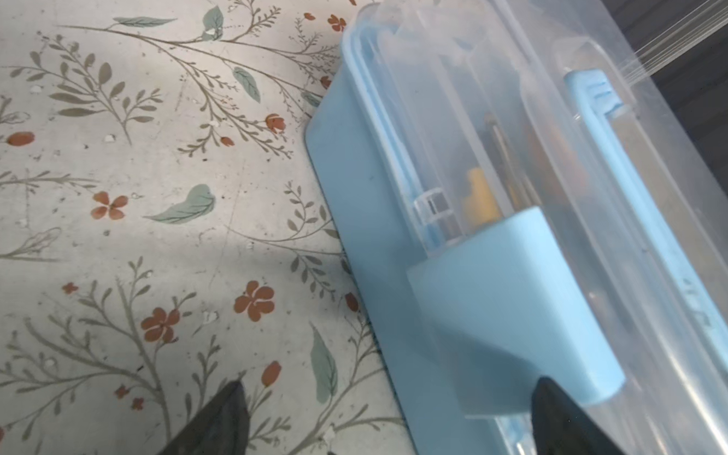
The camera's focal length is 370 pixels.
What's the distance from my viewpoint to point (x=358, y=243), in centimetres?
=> Approximately 18.3 centimetres.
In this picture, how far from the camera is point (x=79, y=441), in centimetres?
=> Maybe 13.0 centimetres.
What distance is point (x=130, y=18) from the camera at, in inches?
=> It's about 7.4 inches away.
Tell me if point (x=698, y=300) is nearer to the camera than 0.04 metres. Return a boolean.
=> false
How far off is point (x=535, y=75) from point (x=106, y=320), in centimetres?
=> Around 16.7 centimetres, point to point.
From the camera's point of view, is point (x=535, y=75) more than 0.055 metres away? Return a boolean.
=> true
